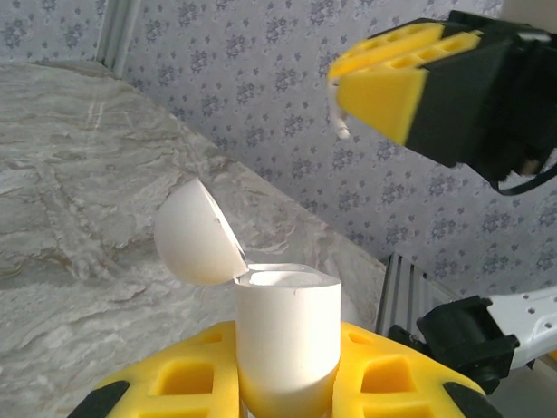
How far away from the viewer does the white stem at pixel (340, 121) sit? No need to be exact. 18 cm
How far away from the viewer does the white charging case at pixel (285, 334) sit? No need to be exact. 6 cm
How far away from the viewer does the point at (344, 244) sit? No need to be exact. 65 cm
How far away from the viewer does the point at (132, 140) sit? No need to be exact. 57 cm
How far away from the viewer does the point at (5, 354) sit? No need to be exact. 27 cm
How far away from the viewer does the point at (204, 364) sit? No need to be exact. 7 cm
